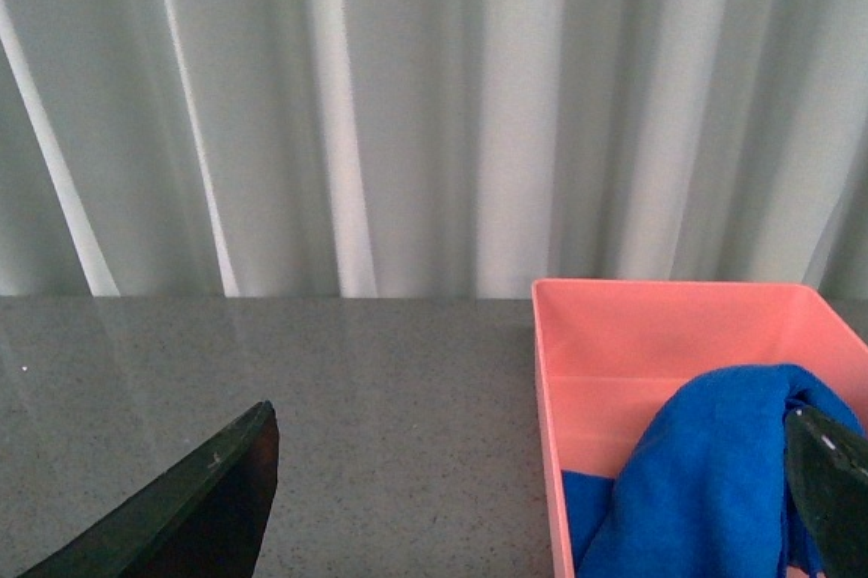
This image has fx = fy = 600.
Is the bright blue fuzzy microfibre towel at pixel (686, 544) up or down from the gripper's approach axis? down
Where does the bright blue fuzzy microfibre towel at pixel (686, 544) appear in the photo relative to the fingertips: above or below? below
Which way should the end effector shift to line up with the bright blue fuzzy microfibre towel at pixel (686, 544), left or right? right
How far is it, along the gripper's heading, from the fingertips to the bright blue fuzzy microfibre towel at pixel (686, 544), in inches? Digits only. 6.0
